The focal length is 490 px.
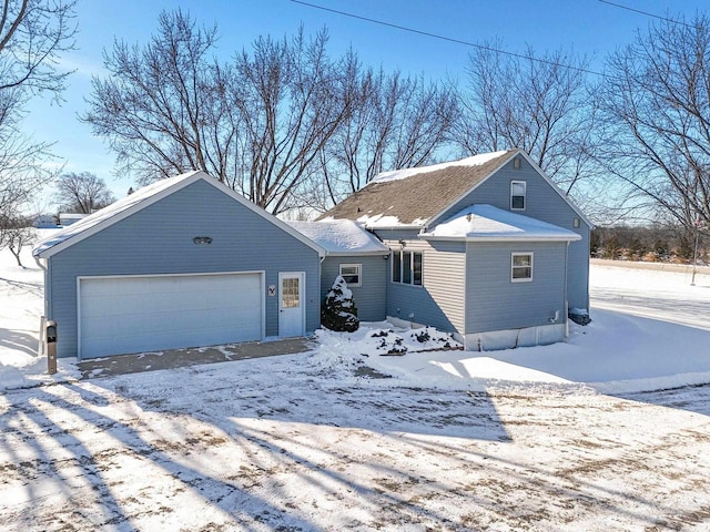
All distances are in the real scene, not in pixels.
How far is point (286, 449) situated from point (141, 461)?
1838mm

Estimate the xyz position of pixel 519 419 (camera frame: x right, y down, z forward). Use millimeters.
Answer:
(2790, 2602, 8250)

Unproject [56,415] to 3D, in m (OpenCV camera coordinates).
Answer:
(-4.75, 2.37, 7.73)

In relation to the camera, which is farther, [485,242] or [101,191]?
[101,191]

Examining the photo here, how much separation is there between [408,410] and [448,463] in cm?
214

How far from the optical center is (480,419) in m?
8.15

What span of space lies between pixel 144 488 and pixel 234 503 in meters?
1.12

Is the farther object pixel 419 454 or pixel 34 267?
pixel 34 267

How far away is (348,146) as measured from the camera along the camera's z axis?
2966 cm

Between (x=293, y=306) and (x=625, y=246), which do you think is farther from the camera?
(x=625, y=246)

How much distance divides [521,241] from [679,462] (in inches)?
303

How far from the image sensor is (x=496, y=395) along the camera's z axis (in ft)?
31.6

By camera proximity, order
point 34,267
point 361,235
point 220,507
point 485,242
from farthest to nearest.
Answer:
point 34,267 > point 361,235 > point 485,242 > point 220,507

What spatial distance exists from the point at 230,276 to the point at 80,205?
75524mm

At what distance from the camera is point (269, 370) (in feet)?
34.6

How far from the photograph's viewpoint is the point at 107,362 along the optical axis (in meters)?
10.7

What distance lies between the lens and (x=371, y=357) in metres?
11.8

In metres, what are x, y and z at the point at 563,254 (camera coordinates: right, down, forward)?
(6.24, -0.35, 14.61)

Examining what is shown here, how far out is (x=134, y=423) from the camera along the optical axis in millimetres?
7434

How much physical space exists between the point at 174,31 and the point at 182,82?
2151mm

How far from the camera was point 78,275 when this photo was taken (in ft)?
35.2

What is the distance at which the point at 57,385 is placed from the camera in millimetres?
9195

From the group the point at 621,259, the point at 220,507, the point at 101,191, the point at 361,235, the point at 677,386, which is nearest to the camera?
the point at 220,507
